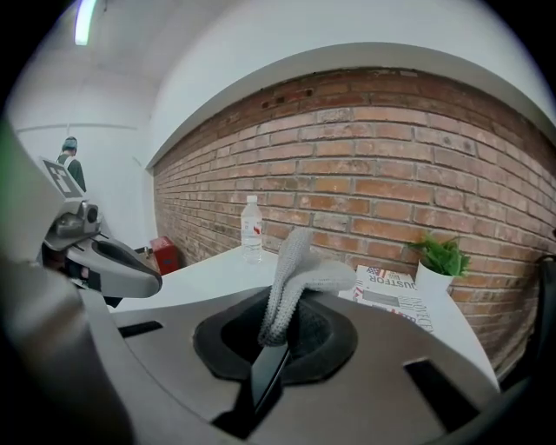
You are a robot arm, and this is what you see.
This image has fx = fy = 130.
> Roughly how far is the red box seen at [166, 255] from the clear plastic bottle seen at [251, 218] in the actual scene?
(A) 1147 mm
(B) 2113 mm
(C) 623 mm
A
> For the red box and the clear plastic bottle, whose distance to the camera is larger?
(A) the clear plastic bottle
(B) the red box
B
